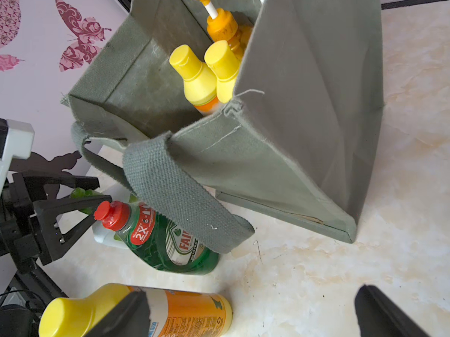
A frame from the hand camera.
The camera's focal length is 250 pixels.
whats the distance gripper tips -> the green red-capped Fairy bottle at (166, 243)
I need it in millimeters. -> It's 270 mm.
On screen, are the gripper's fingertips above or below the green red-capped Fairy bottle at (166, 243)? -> The gripper's fingertips appear below the green red-capped Fairy bottle at (166, 243) in the photo.
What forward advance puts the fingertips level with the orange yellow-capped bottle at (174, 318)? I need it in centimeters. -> About 10.7 cm.
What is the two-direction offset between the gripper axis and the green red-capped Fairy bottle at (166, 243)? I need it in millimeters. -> Move 117 mm left and 153 mm down.
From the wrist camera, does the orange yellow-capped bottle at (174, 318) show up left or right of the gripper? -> Left, judging by the image.
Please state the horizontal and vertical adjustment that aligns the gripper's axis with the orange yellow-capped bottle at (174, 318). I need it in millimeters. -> Move the gripper 85 mm left and 172 mm down.
